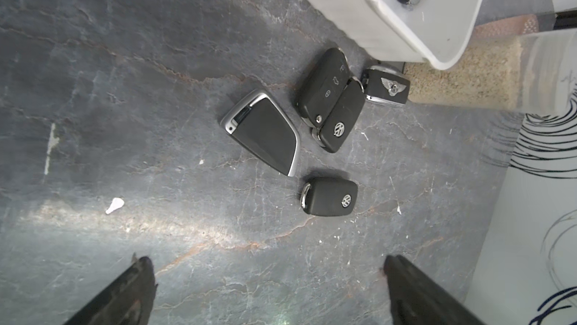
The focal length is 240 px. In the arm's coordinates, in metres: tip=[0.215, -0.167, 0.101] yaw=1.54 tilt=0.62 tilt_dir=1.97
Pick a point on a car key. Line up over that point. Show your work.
Car key: pixel (258, 124)
Spot straight below the gripper: (195, 178)
Offset right in the picture ≈ 0.044 m
Offset up in the picture ≈ 0.033 m
Picture right, in the arm's axes = (cos(yaw), sin(yaw)) = (cos(1.54), sin(1.54)) = (0.031, 1.000)
Picture up, in the arm's axes = (-sin(yaw), cos(yaw)) = (-1.000, 0.031)
Move = offset right × picture right + offset up × picture up = 0.044 × (0.031, 1.000) + 0.033 × (-1.000, 0.031) = (-0.032, 0.045) m
New position = tip + move = (0.215, -0.167) + (-0.032, 0.045) = (0.183, -0.122) m
Length of the move = √((-0.032)² + 0.045²) = 0.055 m
Already lined up (within 0.02 m)? 0.055 ≥ 0.02, so no
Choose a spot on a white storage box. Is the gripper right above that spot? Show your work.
White storage box: pixel (428, 33)
Spot straight below the gripper: (195, 178)
Offset right in the picture ≈ 0.225 m
Offset up in the picture ≈ 0.101 m
Picture right, in the arm's axes = (cos(yaw), sin(yaw)) = (cos(1.54), sin(1.54)) = (0.031, 1.000)
Picture up, in the arm's axes = (-sin(yaw), cos(yaw)) = (-1.000, 0.031)
Move = offset right × picture right + offset up × picture up = 0.225 × (0.031, 1.000) + 0.101 × (-1.000, 0.031) = (-0.094, 0.228) m
New position = tip + move = (0.215, -0.167) + (-0.094, 0.228) = (0.121, 0.061) m
Length of the move = √((-0.094)² + 0.228²) = 0.247 m
Lined up (within 0.02 m)? 0.247 ≥ 0.02, so no
